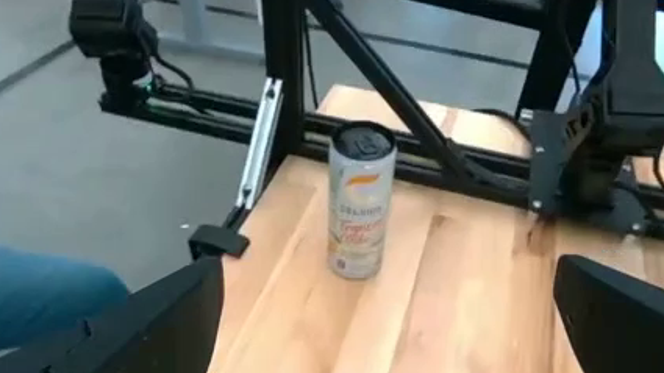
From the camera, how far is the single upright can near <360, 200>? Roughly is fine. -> 43 cm
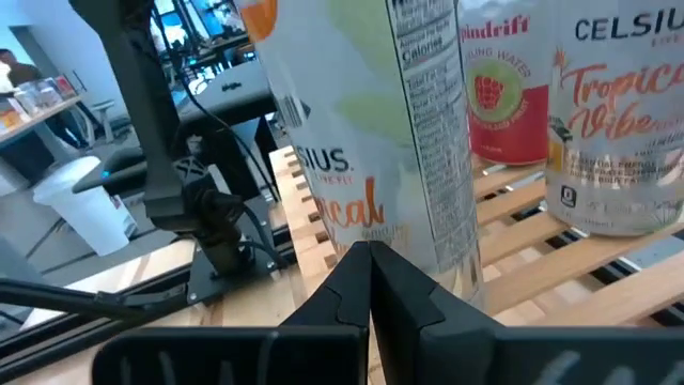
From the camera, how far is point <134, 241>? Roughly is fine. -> 245 cm
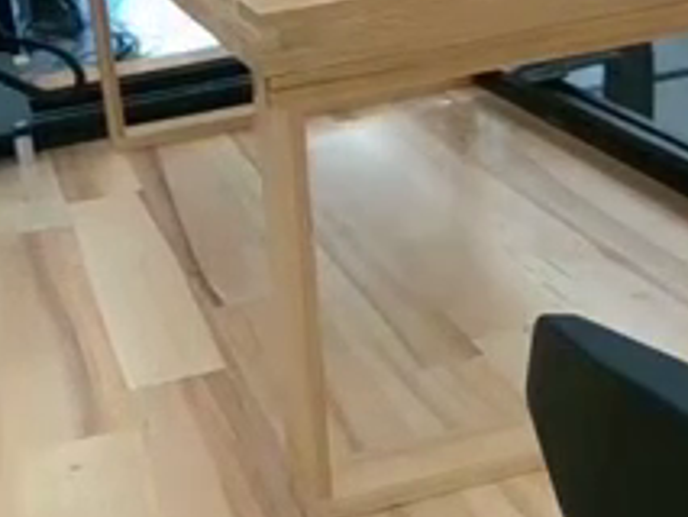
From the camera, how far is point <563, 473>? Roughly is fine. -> 11 cm
